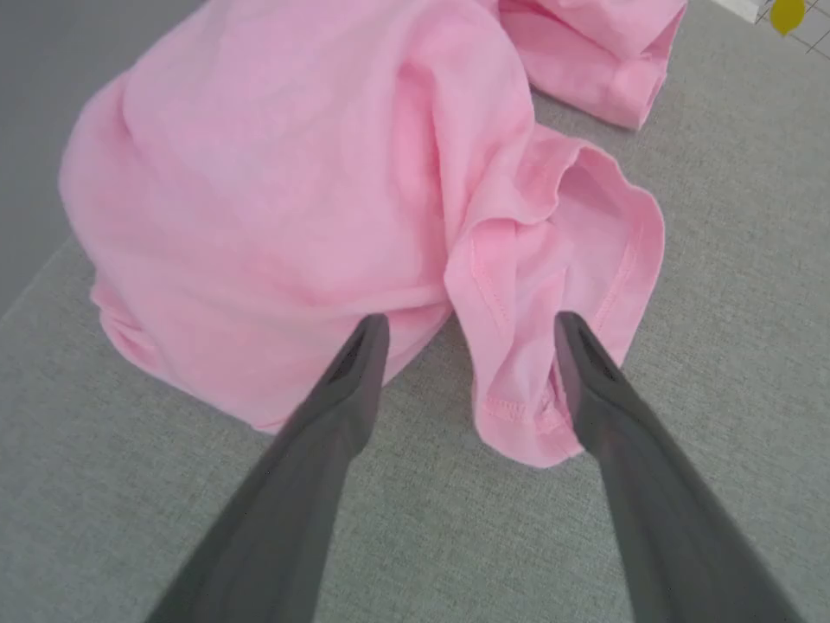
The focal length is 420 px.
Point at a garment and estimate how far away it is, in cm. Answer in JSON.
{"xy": [317, 178], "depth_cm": 13.9}
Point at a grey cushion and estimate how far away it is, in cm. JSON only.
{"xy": [817, 366], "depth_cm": 18.4}
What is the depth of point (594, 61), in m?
0.212
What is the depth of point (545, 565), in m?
0.152
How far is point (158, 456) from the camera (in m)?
0.155
